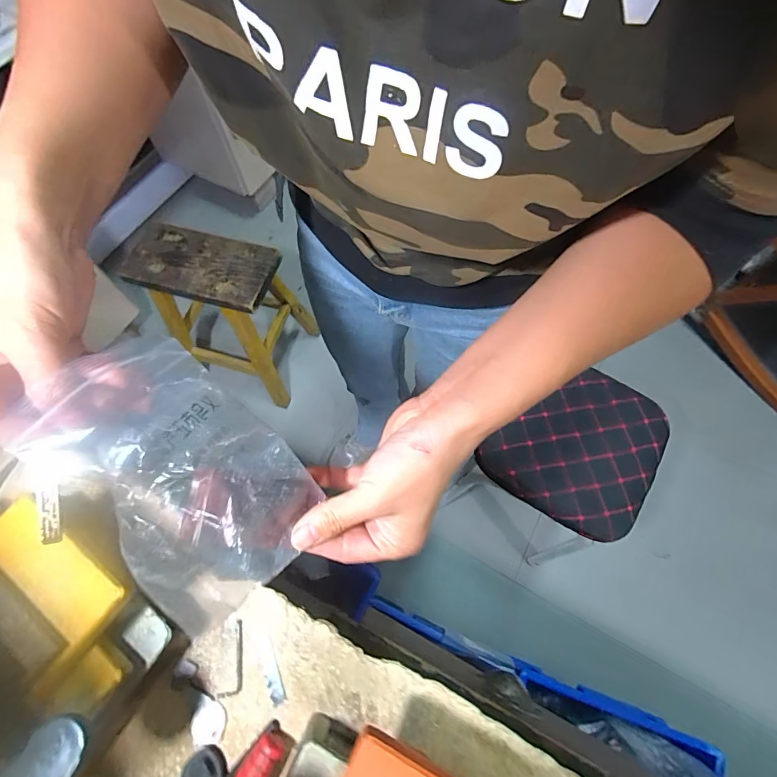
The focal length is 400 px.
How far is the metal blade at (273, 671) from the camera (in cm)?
31.1
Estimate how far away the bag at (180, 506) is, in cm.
21.0
